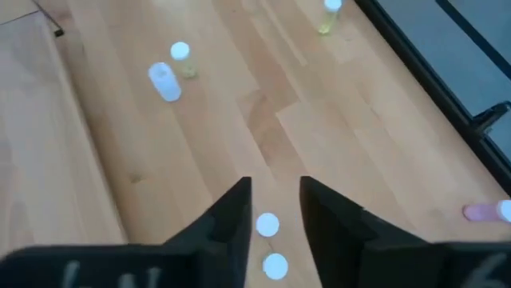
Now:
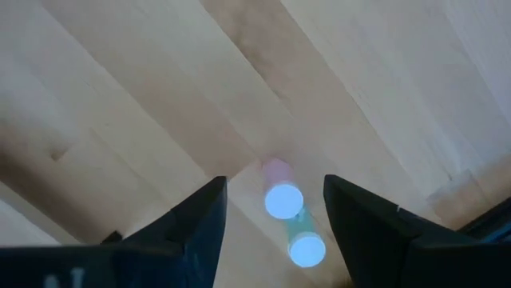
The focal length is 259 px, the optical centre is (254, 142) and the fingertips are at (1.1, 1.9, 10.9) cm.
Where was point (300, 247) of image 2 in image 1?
[271, 261]
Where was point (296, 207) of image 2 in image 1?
[274, 230]
